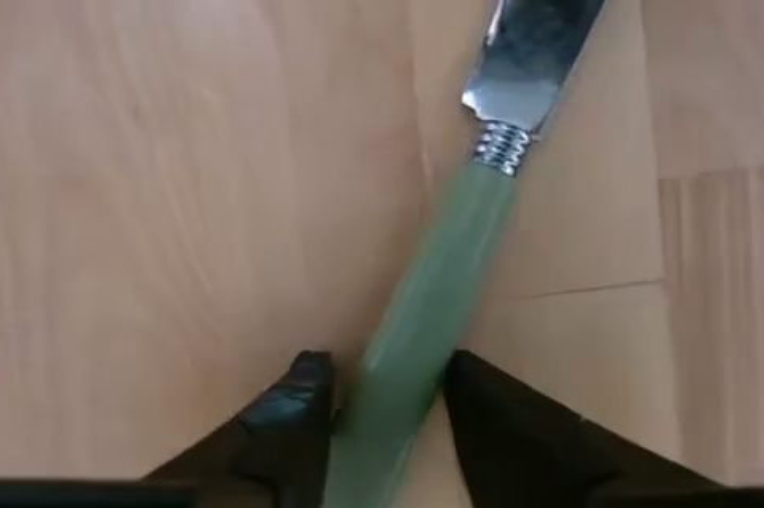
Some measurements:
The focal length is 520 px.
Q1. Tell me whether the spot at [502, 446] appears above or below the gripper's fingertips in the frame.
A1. below

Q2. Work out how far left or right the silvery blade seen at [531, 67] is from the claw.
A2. right: 25 millimeters

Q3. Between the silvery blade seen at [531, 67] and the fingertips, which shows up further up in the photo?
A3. the silvery blade seen at [531, 67]

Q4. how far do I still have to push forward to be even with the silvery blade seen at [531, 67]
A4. 9 millimeters

